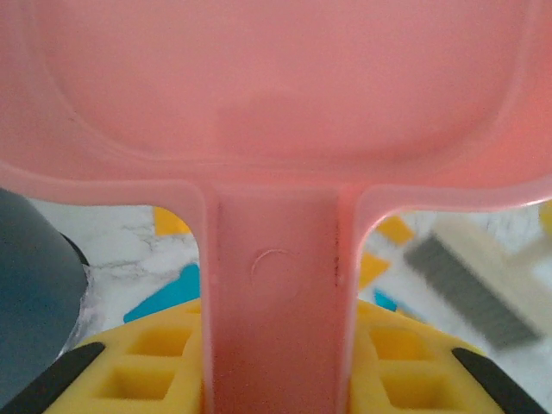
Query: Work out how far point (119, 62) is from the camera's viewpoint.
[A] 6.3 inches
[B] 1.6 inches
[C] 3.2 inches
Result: C
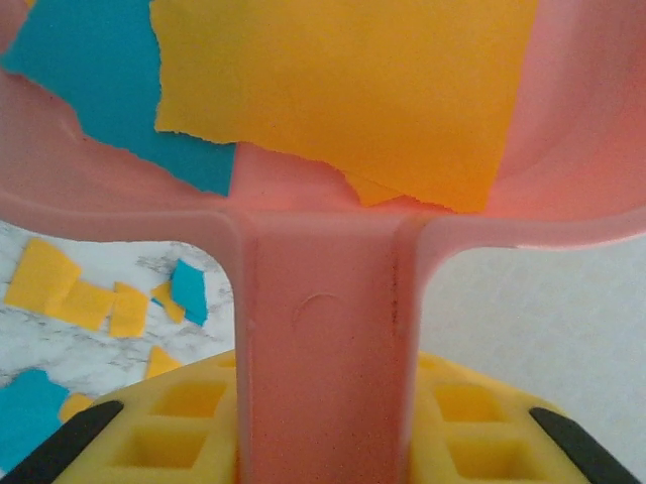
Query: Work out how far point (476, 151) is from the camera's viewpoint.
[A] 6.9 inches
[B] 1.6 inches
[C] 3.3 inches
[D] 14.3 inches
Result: C
